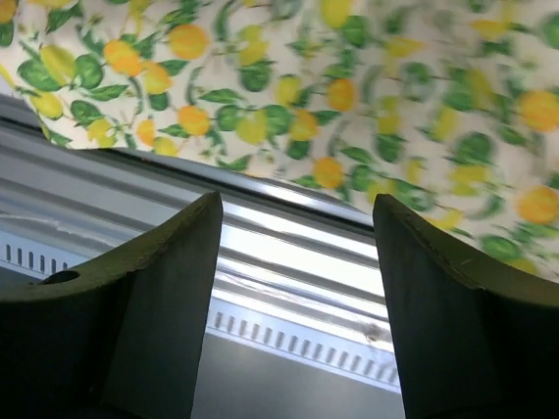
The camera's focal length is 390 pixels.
Where along the depth axis is pixel (215, 123), counting from the camera? Roughly 24.2cm.
Find the distance between pixel (106, 244) and the camera. Roughly 31.3cm.
Depth estimate for pixel (498, 217), please. Roughly 22.4cm.
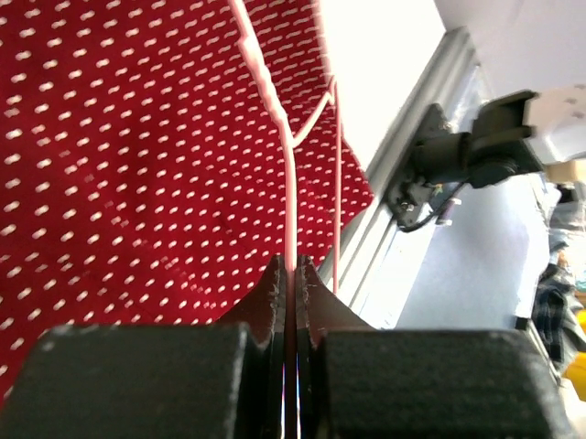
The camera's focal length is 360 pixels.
Where along the depth axis is pixel (423, 121), counting from the camera? Roughly 49.7cm.
Find the distance between pixel (500, 358) and the camera. Roughly 3.1cm.
Depth estimate for pixel (151, 151), please. Roughly 24.2cm.
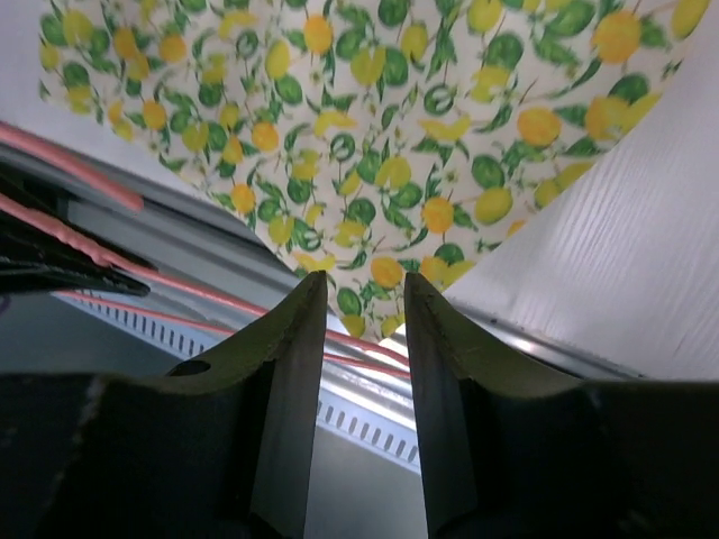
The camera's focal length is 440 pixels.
Where along the depth axis is pixel (571, 182), counting from the camera? Roughly 25.5cm.
Find the distance between pixel (354, 498) and the camera. Roughly 37.6cm.
Depth estimate for pixel (53, 331), please. Roughly 46.0cm.
